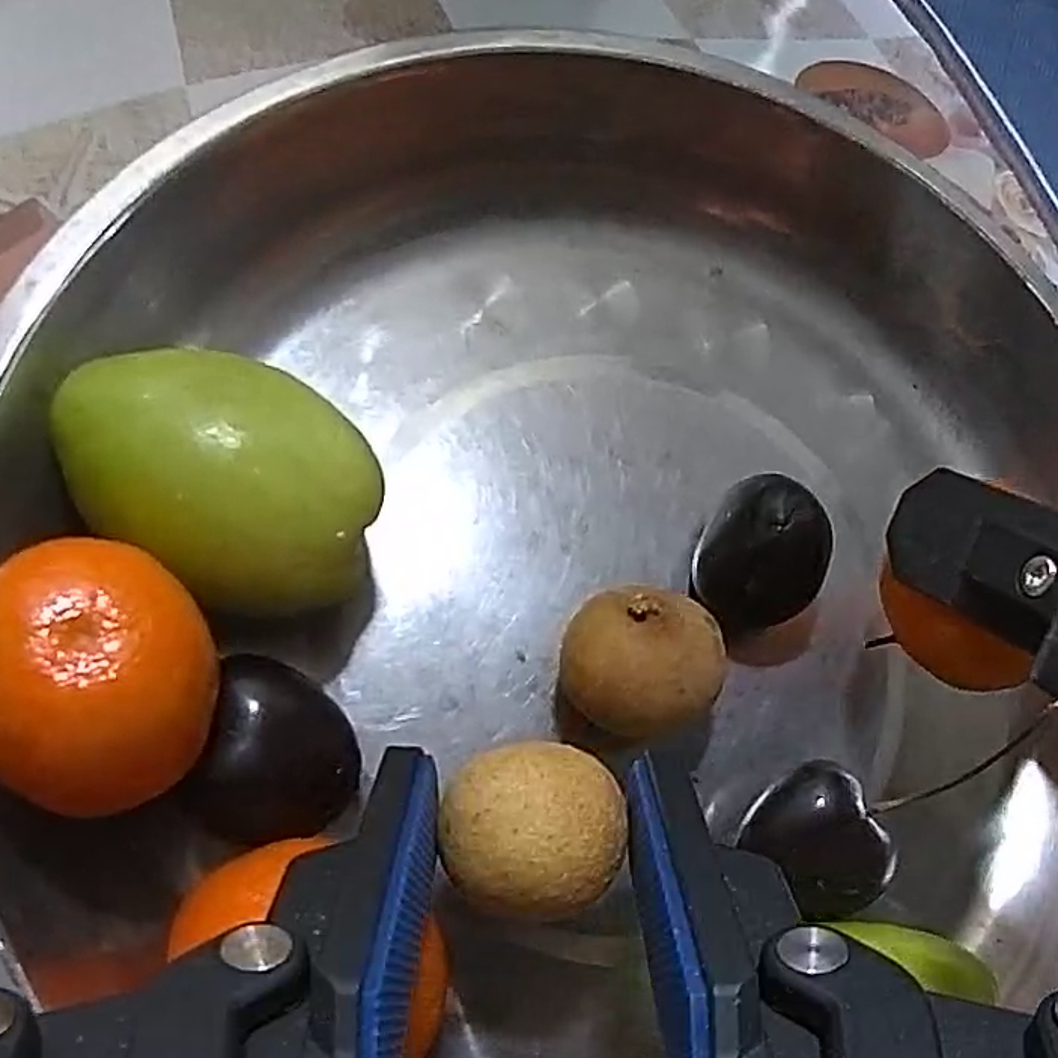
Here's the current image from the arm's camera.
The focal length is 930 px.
need distance the green mango @ column 200, row 458 to the steel bowl @ column 593, row 282
Answer: 3.8 inches.
Jaw opening for the small tan longan @ column 643, row 655?
Answer: 1.0 inches.
which is nearer, the green mango @ column 200, row 458 or the steel bowl
Answer: The green mango.
